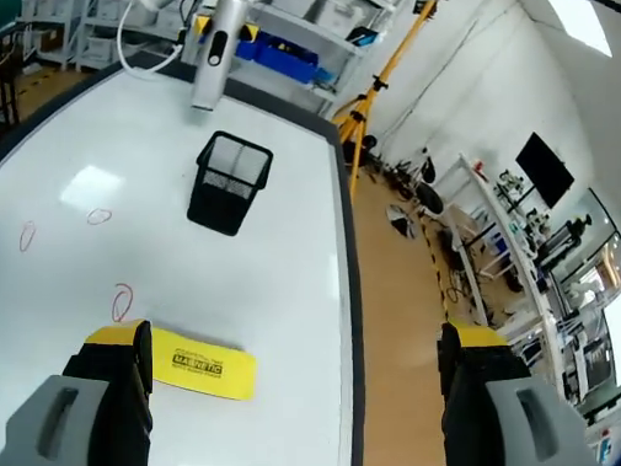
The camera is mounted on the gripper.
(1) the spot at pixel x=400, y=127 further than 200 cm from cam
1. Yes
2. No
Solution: 1. Yes
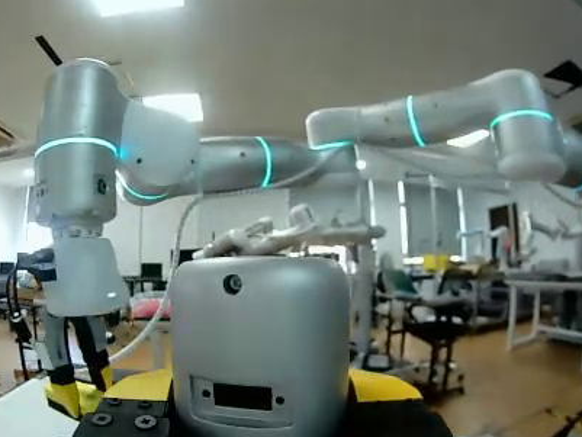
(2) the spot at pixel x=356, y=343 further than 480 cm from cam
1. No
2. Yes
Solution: 1. No
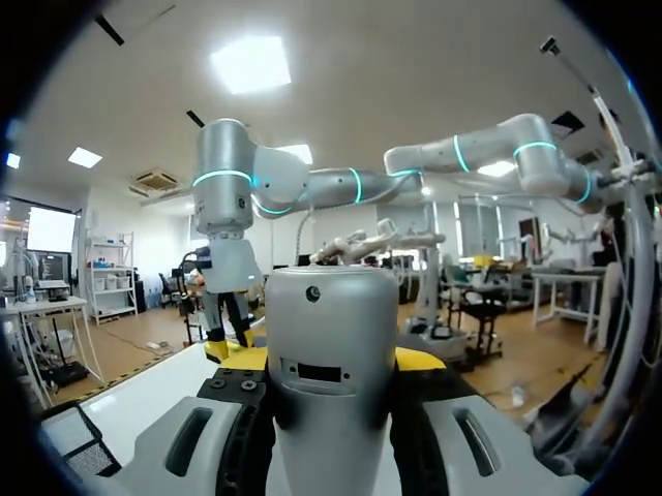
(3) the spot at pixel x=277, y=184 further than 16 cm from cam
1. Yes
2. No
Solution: 1. Yes
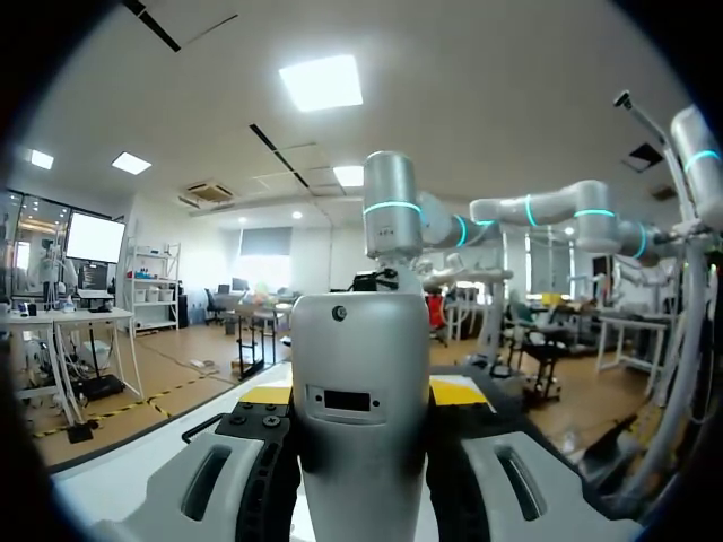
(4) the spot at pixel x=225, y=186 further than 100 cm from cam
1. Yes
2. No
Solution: 1. Yes
